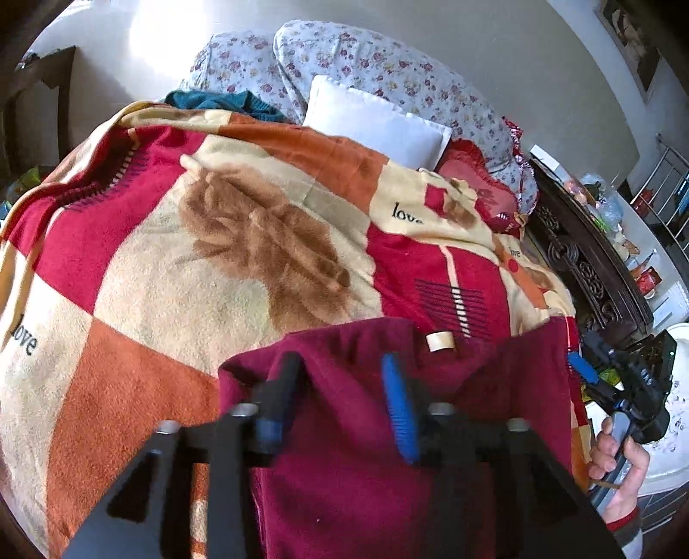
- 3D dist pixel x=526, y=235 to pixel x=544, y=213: 16.7 centimetres
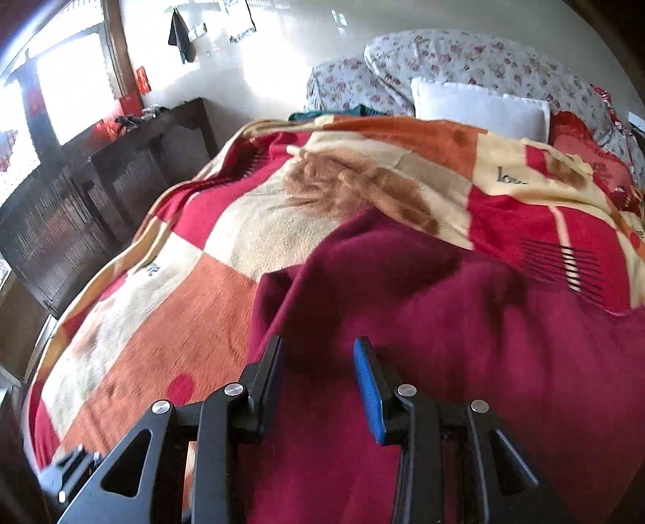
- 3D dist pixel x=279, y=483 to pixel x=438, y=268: 14.6 centimetres
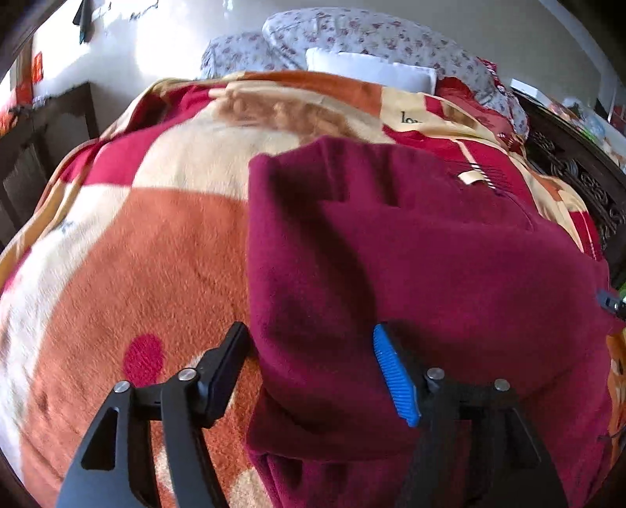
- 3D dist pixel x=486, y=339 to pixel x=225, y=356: 13.3 centimetres
